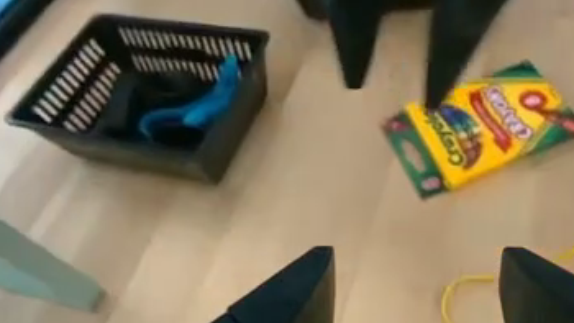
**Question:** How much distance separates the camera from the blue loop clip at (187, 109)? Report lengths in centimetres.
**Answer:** 41.1 centimetres

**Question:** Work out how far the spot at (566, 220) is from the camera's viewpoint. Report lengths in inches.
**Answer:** 11.6 inches

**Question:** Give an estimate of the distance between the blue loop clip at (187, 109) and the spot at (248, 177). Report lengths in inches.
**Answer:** 3.0 inches

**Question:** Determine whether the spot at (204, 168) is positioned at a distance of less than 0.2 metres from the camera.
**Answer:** no

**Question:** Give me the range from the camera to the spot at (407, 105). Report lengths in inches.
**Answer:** 14.3 inches

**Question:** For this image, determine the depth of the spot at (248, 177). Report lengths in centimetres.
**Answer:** 37.5 centimetres

